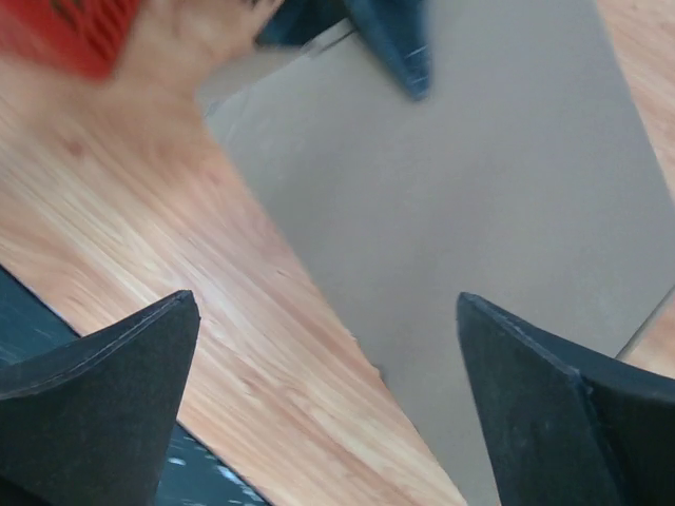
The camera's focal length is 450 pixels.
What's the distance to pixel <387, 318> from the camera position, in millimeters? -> 213
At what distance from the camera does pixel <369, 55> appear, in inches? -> 8
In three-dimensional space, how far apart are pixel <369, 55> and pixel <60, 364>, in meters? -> 0.18
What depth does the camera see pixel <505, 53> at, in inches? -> 9
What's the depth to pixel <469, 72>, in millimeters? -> 227
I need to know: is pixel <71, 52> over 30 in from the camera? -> no
